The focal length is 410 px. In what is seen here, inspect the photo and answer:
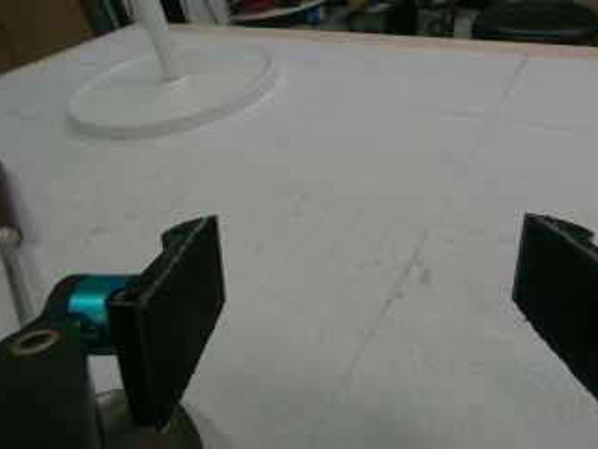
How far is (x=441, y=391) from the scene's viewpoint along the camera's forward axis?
14.8 centimetres

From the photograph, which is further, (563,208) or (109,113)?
(109,113)

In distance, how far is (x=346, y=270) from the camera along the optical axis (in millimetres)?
201

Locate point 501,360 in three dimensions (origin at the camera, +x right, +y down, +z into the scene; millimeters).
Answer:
(79, 53, 152)

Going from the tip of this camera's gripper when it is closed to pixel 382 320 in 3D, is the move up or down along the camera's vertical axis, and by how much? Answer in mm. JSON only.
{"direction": "down", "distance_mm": 36}

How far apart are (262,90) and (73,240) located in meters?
0.208

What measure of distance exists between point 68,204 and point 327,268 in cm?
19.5

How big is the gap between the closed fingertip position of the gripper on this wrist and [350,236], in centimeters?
10.8

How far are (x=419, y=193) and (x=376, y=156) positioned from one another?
1.96 inches

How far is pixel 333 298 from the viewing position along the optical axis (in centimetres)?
18.9

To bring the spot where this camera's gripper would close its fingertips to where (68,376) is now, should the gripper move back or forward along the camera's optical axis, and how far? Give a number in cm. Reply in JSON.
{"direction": "back", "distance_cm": 5.5}

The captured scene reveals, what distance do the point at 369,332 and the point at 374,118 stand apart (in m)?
0.192

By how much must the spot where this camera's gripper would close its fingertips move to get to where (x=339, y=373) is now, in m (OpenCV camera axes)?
(0.000, 0.053, 0.050)

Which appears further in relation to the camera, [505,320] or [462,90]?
[462,90]

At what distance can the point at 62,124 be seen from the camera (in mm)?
399

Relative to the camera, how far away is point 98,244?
24.9 centimetres

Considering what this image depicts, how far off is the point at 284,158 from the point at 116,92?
22.3cm

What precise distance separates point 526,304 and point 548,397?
0.231ft

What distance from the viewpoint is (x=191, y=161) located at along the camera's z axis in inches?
12.04

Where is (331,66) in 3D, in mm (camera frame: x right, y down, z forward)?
(34, -159, 407)

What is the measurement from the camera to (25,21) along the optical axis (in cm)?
164.1

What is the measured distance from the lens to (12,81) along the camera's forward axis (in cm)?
53.4

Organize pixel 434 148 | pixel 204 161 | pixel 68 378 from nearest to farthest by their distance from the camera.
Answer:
pixel 68 378 < pixel 434 148 < pixel 204 161

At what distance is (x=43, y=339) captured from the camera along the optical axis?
0.213 feet

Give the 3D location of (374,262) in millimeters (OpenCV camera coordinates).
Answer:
(38, 19, 201)

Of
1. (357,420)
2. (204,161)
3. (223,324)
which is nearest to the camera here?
(357,420)

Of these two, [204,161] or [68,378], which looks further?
[204,161]
